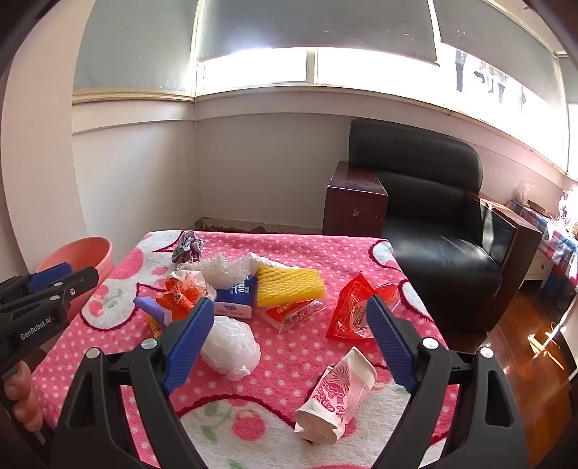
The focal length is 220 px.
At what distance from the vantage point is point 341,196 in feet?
1.998

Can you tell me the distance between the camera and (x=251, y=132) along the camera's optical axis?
1253mm

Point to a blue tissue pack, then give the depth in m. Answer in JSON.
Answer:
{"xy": [237, 296], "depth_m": 0.261}

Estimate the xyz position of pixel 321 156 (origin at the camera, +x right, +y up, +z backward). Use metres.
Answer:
(0.185, 0.481, -1.250)

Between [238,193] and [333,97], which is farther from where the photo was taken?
[238,193]

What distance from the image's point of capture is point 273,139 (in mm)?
1252

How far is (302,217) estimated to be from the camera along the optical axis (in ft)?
4.829

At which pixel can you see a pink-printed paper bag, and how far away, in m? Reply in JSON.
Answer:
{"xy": [336, 400], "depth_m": 0.142}

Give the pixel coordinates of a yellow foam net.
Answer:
[289, 285]

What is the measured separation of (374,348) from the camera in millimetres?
220

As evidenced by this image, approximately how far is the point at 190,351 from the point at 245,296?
185mm

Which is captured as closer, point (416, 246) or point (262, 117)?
point (416, 246)

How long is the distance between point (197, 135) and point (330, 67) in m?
0.973

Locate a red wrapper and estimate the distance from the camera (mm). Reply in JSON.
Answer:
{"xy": [356, 314], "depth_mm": 255}

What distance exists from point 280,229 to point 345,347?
130.9 cm

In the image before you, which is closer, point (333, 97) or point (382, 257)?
point (382, 257)

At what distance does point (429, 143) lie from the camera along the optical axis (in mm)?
911

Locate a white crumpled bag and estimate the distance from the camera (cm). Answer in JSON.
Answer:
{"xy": [231, 345], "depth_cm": 17.5}

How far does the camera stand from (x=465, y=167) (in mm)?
862

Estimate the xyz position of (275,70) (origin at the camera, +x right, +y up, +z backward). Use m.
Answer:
(-0.095, 1.044, -1.103)

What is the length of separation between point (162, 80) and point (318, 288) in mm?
1360

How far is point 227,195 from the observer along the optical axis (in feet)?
4.901

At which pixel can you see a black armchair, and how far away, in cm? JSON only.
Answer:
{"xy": [434, 224], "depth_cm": 89.7}
